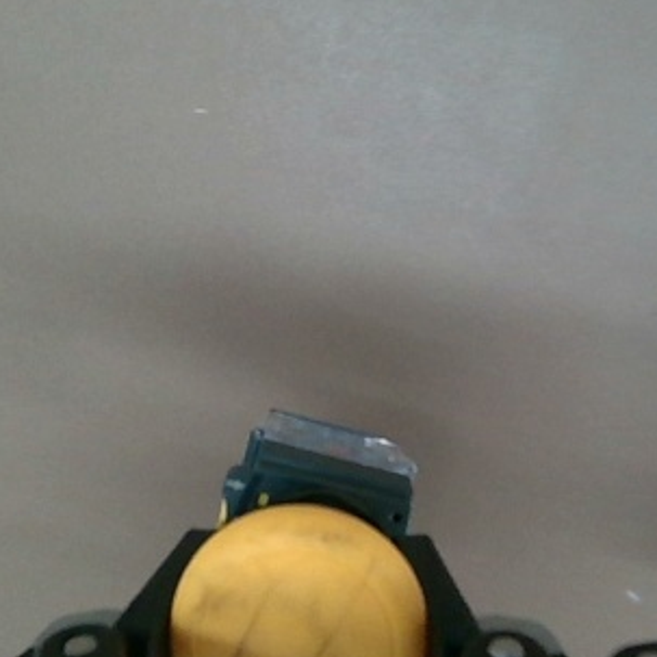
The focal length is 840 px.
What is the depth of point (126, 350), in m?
0.307
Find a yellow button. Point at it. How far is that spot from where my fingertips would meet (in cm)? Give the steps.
Where the fingertips would meet: at (314, 582), depth ≈ 16.4 cm
Yellow button: at (300, 608), depth ≈ 12.5 cm
Ahead = object depth - fingertip depth = 12.5 - 16.4 = -3.9 cm
Right of the fingertips ≈ 0.0 cm
Down from the fingertips ≈ -1.0 cm
Straight-line distance = √(ahead² + right² + down²) = √((-3.9)² + 0.0² + (-1.0)²) = 4.0 cm
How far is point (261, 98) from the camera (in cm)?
29.7
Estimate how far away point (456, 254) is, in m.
0.301
